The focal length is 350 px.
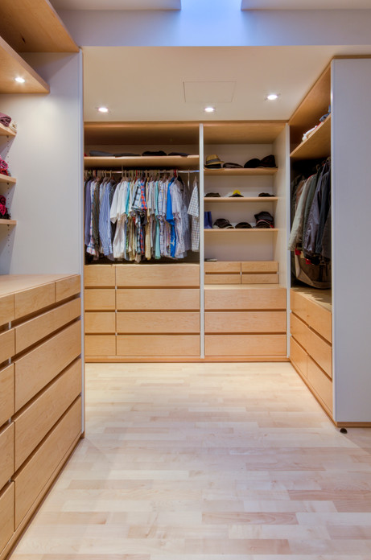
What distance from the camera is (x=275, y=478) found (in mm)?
1770

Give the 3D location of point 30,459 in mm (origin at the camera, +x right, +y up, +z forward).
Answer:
(-598, -682, 1500)

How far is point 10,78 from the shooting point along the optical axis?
1716 mm

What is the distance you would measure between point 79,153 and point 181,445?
1714 mm

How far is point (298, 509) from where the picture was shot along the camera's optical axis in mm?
1575

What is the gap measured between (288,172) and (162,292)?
1584 millimetres

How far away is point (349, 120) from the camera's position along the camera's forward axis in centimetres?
197

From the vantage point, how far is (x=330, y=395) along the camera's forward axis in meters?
2.27

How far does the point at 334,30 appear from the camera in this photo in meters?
1.78

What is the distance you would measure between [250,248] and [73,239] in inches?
86.7

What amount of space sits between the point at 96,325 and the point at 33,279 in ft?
5.57

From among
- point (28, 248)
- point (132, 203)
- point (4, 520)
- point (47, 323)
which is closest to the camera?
point (4, 520)

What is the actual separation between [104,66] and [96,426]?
2.21 m

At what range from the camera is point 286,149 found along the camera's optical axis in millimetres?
3058

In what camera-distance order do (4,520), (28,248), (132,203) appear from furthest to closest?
(132,203), (28,248), (4,520)

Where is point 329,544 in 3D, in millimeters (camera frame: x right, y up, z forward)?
(529, -951, 1403)

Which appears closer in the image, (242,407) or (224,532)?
(224,532)

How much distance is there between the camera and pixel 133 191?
3161 mm

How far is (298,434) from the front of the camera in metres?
2.15

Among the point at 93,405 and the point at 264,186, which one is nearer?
the point at 93,405

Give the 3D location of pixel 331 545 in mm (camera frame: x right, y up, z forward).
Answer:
(532, -951, 1396)

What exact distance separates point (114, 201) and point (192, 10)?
68.2 inches

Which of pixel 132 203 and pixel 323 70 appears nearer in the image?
pixel 323 70
